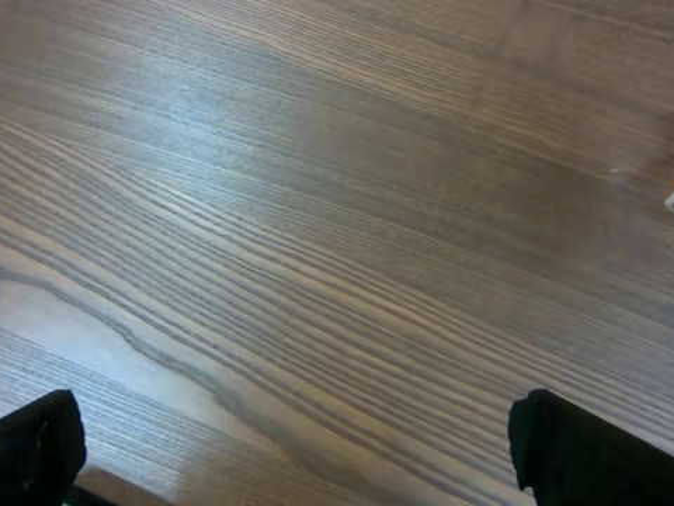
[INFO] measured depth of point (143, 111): 33.9 cm
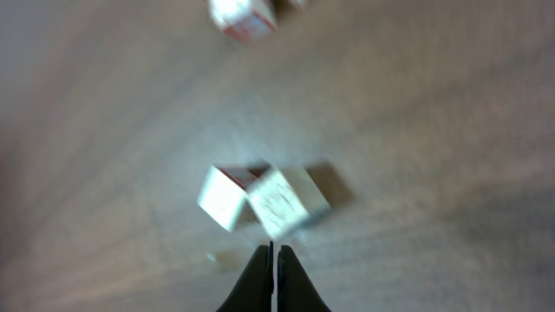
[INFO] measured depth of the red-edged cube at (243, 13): 18.0 cm
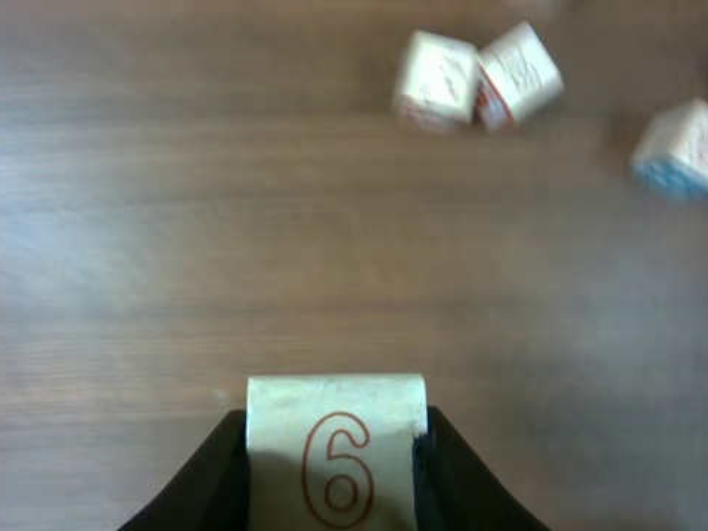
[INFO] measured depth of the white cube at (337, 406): 8.2 cm
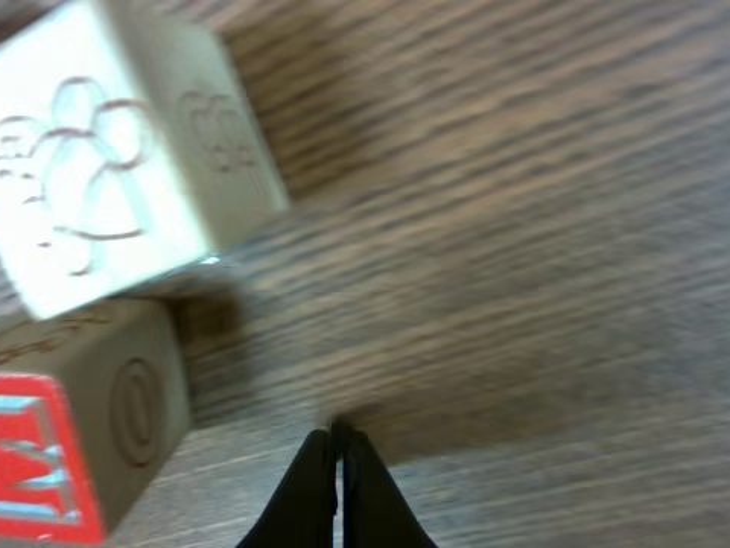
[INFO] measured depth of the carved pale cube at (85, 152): 5.4 cm
